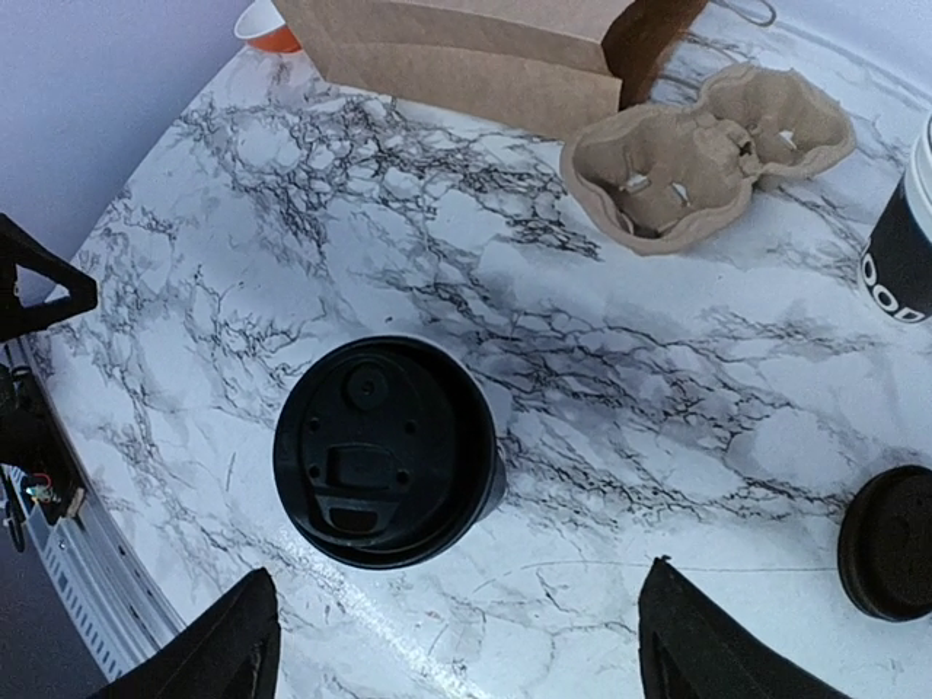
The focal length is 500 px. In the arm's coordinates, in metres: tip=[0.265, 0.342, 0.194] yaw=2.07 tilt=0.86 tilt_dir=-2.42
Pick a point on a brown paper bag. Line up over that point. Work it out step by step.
Brown paper bag: at (542, 66)
Going straight down, the gripper lands at: (540, 556)
Offset right in the picture ≈ 0.034 m
Offset up in the picture ≈ 0.299 m
Picture right, in the arm's axes = (cos(yaw), sin(yaw)) = (cos(2.07), sin(2.07)) = (-0.479, 0.878)
Picture up, in the arm's axes = (-sin(yaw), cos(yaw)) = (-0.878, -0.479)
Move = offset right × picture right + offset up × picture up = 0.034 × (-0.479, 0.878) + 0.299 × (-0.878, -0.479) = (-0.279, -0.113) m
Target = tip + move = (0.265, 0.342) + (-0.279, -0.113) = (-0.014, 0.229) m
Distance to move = √((-0.279)² + (-0.113)²) = 0.301 m
Already lined up (within 0.02 m)? 0.301 ≥ 0.02, so no
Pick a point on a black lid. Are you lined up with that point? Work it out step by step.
Black lid: at (386, 430)
Going straight down, the gripper lands at: (540, 556)
Offset right in the picture ≈ -0.039 m
Offset up in the picture ≈ 0.050 m
Picture right, in the arm's axes = (cos(yaw), sin(yaw)) = (cos(2.07), sin(2.07)) = (-0.479, 0.878)
Picture up, in the arm's axes = (-sin(yaw), cos(yaw)) = (-0.878, -0.479)
Move = offset right × picture right + offset up × picture up = -0.039 × (-0.479, 0.878) + 0.050 × (-0.878, -0.479) = (-0.025, -0.058) m
Target = tip + move = (0.265, 0.342) + (-0.025, -0.058) = (0.240, 0.284) m
Distance to move = √((-0.025)² + (-0.058)²) = 0.063 m
Lined up (within 0.02 m)? 0.063 ≥ 0.02, so no
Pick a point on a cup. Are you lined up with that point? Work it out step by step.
Cup: at (884, 255)
Going straight down, the gripper lands at: (540, 556)
Offset right in the picture ≈ 0.219 m
Offset up in the picture ≈ 0.135 m
Picture right, in the arm's axes = (cos(yaw), sin(yaw)) = (cos(2.07), sin(2.07)) = (-0.479, 0.878)
Picture up, in the arm's axes = (-sin(yaw), cos(yaw)) = (-0.878, -0.479)
Move = offset right × picture right + offset up × picture up = 0.219 × (-0.479, 0.878) + 0.135 × (-0.878, -0.479) = (-0.223, 0.128) m
Target = tip + move = (0.265, 0.342) + (-0.223, 0.128) = (0.042, 0.470) m
Distance to move = √((-0.223)² + 0.128²) = 0.257 m
Lined up (within 0.02 m)? 0.257 ≥ 0.02, so no
